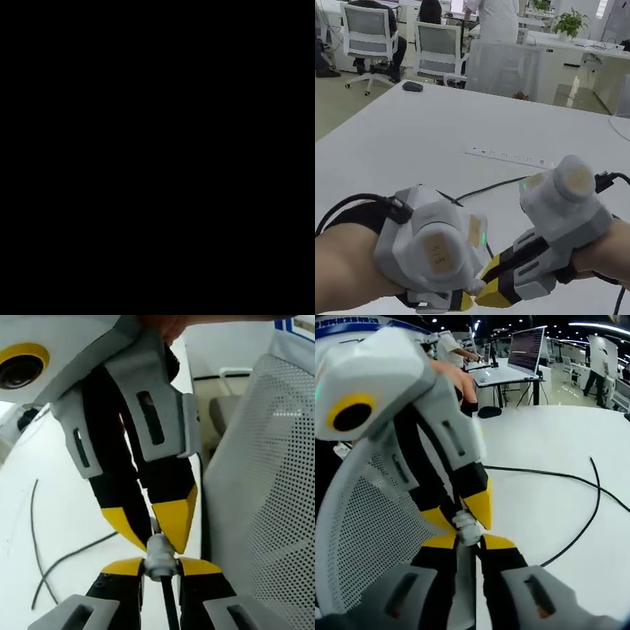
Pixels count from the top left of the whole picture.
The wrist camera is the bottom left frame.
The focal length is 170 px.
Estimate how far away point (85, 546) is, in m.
0.295
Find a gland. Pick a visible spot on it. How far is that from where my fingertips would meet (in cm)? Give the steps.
Where the fingertips would meet: at (164, 561), depth ≈ 11.6 cm
Gland: at (160, 556), depth ≈ 9.9 cm
Forward = object depth - fingertip depth = 9.9 - 11.6 = -1.7 cm
Right of the fingertips ≈ -0.4 cm
Down from the fingertips ≈ -1.2 cm
Straight-line distance = √(forward² + right² + down²) = √((-1.7)² + (-0.4)² + (-1.2)²) = 2.1 cm
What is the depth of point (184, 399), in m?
0.065
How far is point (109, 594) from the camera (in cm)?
6.2
